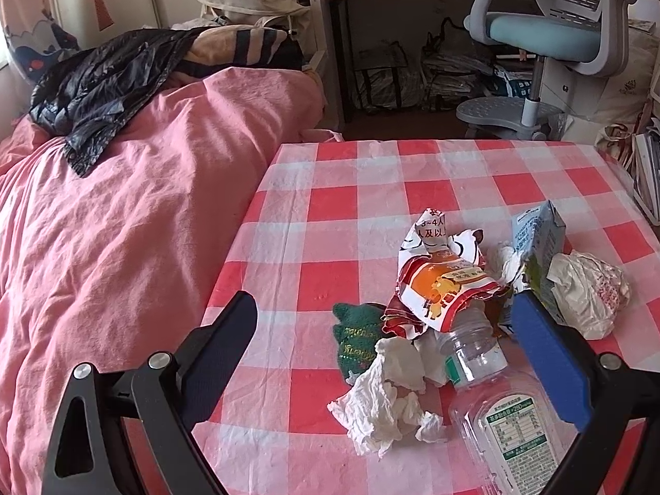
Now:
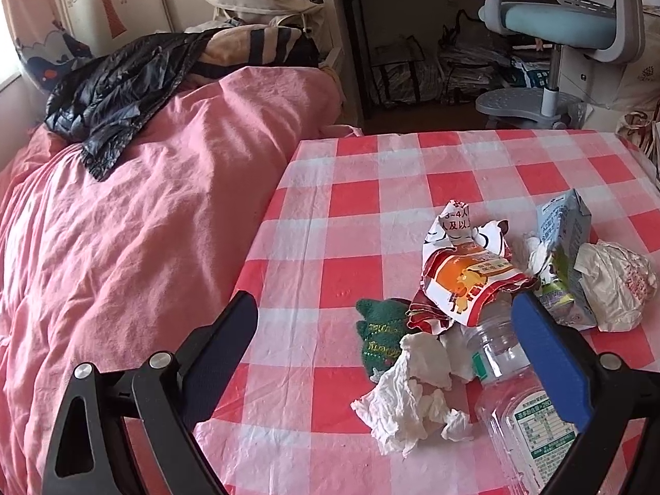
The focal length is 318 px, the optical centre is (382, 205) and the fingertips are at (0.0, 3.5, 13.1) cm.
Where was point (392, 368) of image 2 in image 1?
[367, 371]
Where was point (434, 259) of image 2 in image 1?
[409, 266]
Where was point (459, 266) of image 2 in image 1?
[434, 273]
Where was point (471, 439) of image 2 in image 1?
[445, 440]
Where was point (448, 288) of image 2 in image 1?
[422, 295]
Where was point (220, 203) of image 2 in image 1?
[200, 204]
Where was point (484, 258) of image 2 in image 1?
[458, 266]
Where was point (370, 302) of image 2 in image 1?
[346, 306]
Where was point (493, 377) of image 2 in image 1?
[466, 381]
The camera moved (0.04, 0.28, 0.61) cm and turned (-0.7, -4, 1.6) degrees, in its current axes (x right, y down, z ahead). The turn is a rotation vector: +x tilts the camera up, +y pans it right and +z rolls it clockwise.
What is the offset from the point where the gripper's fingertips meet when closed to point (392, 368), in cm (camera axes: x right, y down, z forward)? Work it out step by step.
In image 1: (367, 371)
Lens distortion: too large to triangulate
Estimated depth ≈ 18.0 cm
Right of the camera ≈ 0.6 cm
Down from the camera ≈ 10.2 cm
From the fingertips = (right, down, depth) − fingertips = (0.6, 10.2, 18.0) − (0.0, 3.5, 13.1) = (0.6, 6.7, 4.9) cm
Is that point where the fingertips would close? no
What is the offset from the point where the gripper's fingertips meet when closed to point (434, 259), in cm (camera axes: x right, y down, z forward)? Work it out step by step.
In image 1: (409, 266)
Lens distortion: small
Corrected for the turn = (409, 266) rotated by (0.7, 4, -1.6) degrees = (433, 261)
Parallax in y = 261 − 259 = 2 px, too small to triangulate
Estimated depth ≈ 25.2 cm
Right of the camera = (x − centre x) × depth ÷ focal length = (434 − 382) × 25.2 ÷ 318 = 4.1 cm
Down from the camera = (y − centre y) × depth ÷ focal length = (259 − 205) × 25.2 ÷ 318 = 4.3 cm
From the fingertips = (right, down, depth) − fingertips = (4.1, 4.3, 25.2) − (0.0, 3.5, 13.1) = (4.1, 0.8, 12.1) cm
Is that point where the fingertips would close? no
